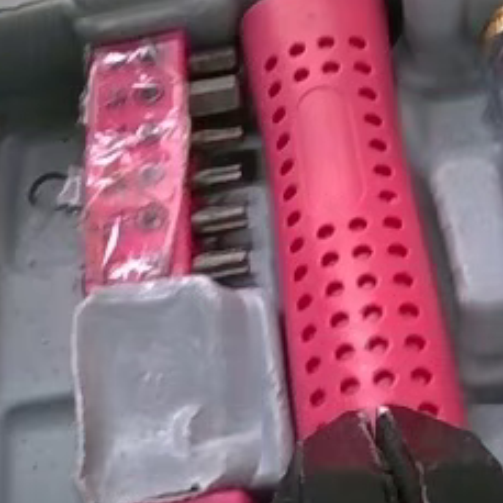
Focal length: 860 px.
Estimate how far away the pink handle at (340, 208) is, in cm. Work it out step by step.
Physical size ≈ 2.0 cm
Endpoints: (273, 218), (413, 198)
Size in pixels = √((413 − 273)² + (218 − 198)²) = 141 px
Depth = focal length × physical size / size in pixels = 860 × 2.0 / 141 = 12.2 cm
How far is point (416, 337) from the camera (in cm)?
11.2
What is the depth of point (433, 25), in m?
0.136
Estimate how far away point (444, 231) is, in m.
0.125
